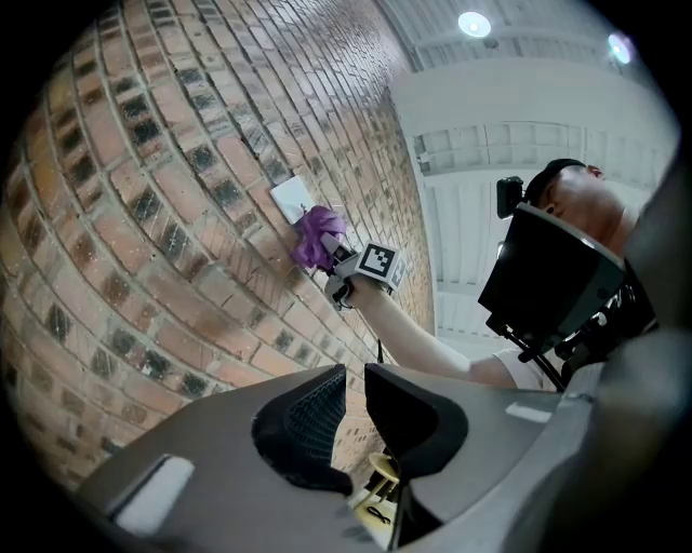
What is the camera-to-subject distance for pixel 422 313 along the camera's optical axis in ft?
4.734

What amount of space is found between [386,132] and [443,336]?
342.7 centimetres

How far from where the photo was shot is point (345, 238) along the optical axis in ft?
1.668

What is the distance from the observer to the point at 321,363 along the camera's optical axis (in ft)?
1.526

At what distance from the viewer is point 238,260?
27.4 cm

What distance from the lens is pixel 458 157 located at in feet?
3.476

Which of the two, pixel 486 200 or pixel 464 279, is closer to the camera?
pixel 486 200

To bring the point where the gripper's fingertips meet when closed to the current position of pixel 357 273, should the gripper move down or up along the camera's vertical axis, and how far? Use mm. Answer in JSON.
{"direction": "up", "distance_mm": 58}

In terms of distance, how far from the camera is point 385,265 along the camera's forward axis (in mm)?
277

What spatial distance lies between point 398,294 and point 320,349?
1.950 ft

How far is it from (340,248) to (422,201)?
1210 millimetres

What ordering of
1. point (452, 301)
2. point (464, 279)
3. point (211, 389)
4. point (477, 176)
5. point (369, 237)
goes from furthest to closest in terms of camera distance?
point (452, 301) → point (464, 279) → point (477, 176) → point (369, 237) → point (211, 389)

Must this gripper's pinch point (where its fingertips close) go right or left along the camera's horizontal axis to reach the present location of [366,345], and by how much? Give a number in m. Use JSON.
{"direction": "right", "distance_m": 0.071}

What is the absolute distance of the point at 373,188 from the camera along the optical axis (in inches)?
24.36

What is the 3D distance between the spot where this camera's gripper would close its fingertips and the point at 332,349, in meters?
0.436

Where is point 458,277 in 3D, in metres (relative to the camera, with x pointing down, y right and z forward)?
(0.008, 1.477, 1.923)

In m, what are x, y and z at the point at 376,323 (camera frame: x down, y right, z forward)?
(0.091, 0.056, 0.305)

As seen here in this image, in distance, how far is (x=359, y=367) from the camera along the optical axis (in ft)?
2.100

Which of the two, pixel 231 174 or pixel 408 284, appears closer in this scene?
pixel 231 174

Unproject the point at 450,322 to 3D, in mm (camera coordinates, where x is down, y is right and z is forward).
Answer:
(818, 1821, 2563)

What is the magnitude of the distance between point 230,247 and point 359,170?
0.509 meters

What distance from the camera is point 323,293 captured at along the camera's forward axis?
0.455 metres

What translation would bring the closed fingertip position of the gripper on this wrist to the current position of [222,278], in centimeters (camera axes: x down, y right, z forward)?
(-5.0, -23.4, 14.2)

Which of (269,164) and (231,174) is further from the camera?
(269,164)

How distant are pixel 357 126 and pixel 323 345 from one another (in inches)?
31.43

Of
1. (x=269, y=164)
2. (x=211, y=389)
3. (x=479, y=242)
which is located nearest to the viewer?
(x=211, y=389)

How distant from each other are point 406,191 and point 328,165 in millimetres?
663
